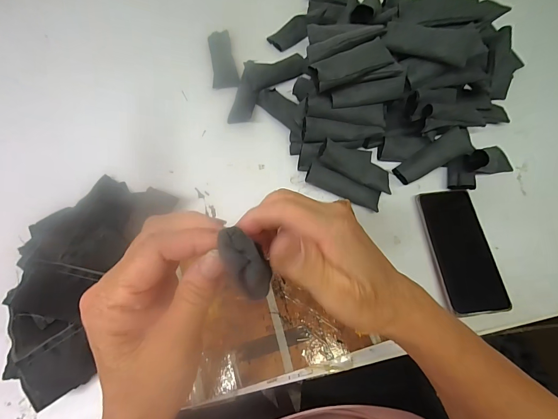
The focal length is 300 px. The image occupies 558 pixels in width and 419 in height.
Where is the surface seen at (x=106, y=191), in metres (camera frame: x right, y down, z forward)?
(-0.228, -0.023, 0.400)

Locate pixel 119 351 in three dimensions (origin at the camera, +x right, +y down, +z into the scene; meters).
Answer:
(-0.074, 0.065, 0.139)

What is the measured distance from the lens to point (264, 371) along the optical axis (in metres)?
0.33

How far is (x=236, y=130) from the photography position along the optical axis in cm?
45.6

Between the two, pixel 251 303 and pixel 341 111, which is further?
pixel 341 111

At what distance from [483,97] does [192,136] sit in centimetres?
45.1

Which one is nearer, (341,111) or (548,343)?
(341,111)

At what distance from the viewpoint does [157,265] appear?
14.7 centimetres

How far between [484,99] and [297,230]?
0.46 metres

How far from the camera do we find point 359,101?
38.4 cm

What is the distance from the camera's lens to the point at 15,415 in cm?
31.7

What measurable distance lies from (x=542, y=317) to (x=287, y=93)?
18.06 inches

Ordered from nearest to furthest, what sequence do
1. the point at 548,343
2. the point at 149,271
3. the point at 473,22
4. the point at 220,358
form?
the point at 149,271 → the point at 220,358 → the point at 473,22 → the point at 548,343

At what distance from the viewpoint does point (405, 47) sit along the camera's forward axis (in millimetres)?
381

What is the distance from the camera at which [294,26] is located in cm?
51.2

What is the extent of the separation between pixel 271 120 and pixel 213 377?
1.135 feet

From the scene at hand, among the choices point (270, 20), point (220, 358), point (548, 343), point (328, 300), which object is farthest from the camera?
point (548, 343)

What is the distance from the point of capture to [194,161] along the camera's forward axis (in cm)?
43.4

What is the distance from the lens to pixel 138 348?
0.467ft

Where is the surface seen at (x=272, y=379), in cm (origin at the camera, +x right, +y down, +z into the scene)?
(-0.7, 19.0, 33.9)

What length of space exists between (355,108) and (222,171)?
0.20 meters

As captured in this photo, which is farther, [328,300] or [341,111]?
[341,111]
